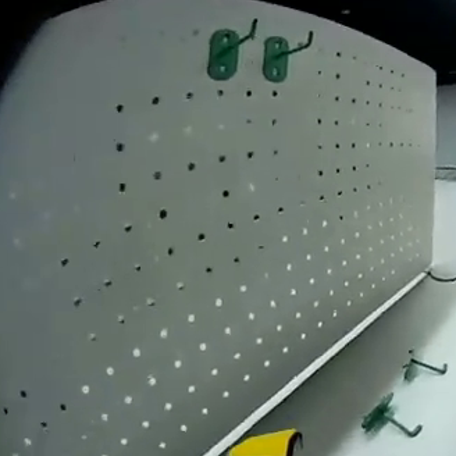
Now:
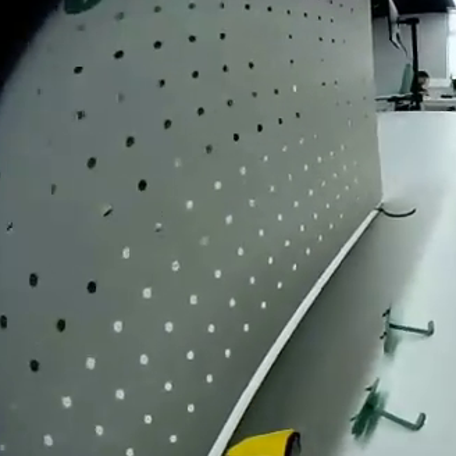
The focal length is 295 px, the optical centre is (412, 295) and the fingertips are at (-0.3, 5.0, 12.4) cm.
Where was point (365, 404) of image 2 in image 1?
[377, 407]
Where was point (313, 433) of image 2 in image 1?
[316, 440]
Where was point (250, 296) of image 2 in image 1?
[293, 327]
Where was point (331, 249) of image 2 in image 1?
[377, 300]
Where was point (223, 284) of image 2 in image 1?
[272, 314]
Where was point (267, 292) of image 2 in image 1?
[308, 328]
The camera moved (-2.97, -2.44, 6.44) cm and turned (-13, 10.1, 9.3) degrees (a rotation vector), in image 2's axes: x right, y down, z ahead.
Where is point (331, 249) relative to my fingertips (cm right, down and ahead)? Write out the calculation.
Same point in image 1: (377, 300)
Lens distortion: too large to triangulate
Depth ≈ 31.8 cm
Right of the camera ≈ -9.0 cm
Down from the camera ≈ -5.2 cm
Offset = (right, down, depth) - fingertips = (-9.0, -5.2, 31.8) - (-0.3, 5.0, 12.4) = (-8.7, -10.2, 19.4) cm
Would the fingertips close on that exact spot? no
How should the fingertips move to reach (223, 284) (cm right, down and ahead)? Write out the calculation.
Same point in image 1: (272, 314)
Lens distortion: too large to triangulate
Depth ≈ 17.0 cm
Right of the camera ≈ -12.8 cm
Down from the camera ≈ -0.8 cm
Offset = (right, down, depth) - fingertips = (-12.8, -0.8, 17.0) - (-0.3, 5.0, 12.4) = (-12.5, -5.8, 4.6) cm
Would the fingertips close on that exact spot? no
